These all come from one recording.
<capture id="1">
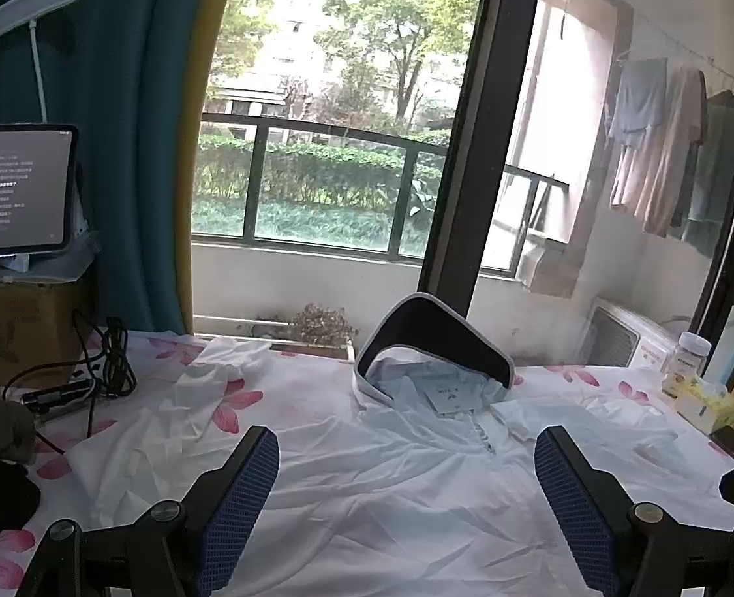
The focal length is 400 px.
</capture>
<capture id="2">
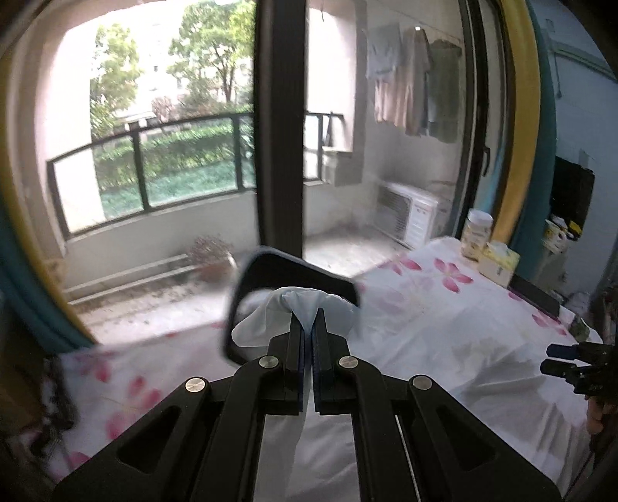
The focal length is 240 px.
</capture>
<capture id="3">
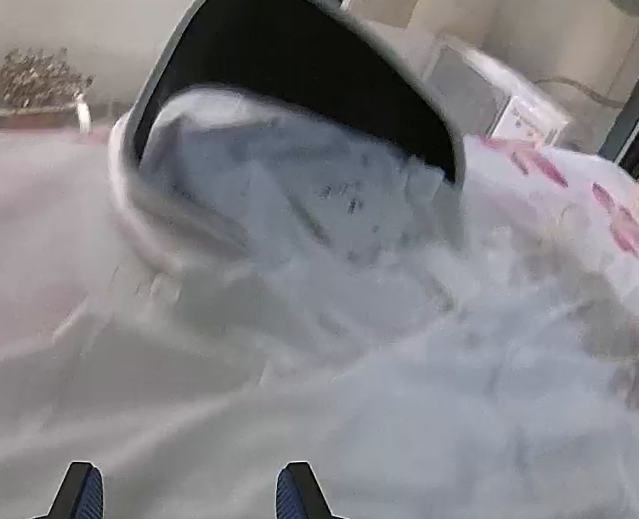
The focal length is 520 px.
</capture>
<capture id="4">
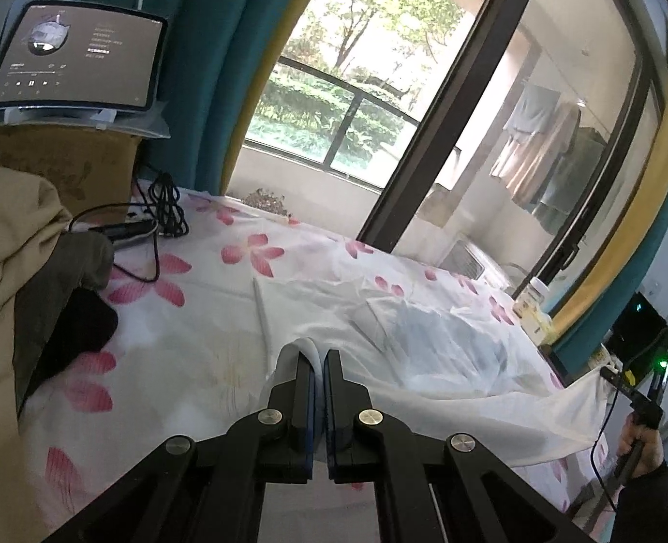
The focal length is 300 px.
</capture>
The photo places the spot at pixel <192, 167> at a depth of 41.5 centimetres.
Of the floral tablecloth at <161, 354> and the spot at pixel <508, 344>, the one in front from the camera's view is the floral tablecloth at <161, 354>.
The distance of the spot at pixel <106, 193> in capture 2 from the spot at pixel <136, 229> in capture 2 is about 37.9 centimetres.
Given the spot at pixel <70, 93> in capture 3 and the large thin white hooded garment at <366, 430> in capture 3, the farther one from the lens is the spot at pixel <70, 93> in capture 3.
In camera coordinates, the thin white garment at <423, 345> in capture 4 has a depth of 37.8 centimetres.
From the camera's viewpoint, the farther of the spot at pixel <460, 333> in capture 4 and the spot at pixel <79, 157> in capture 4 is the spot at pixel <460, 333> in capture 4.
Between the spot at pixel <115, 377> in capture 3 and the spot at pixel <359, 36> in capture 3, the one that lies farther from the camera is the spot at pixel <359, 36> in capture 3.
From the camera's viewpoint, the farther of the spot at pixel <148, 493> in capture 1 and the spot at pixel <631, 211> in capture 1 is the spot at pixel <631, 211> in capture 1.
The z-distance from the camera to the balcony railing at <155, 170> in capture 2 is 135.4 centimetres.
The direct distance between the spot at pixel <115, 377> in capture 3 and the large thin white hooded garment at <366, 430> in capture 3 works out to 9.0 centimetres.
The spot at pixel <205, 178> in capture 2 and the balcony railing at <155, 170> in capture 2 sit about 38.9 centimetres from each other.
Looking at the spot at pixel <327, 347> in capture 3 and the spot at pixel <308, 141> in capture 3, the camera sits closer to the spot at pixel <327, 347> in capture 3.
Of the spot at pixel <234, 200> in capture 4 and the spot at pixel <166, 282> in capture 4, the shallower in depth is the spot at pixel <166, 282> in capture 4.
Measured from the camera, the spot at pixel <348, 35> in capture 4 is 146.7 centimetres away.
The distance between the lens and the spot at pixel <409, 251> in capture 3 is 27.0 centimetres.
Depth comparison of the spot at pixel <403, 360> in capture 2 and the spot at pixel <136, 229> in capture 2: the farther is the spot at pixel <136, 229> in capture 2.
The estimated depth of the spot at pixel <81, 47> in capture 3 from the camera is 145.8 centimetres.
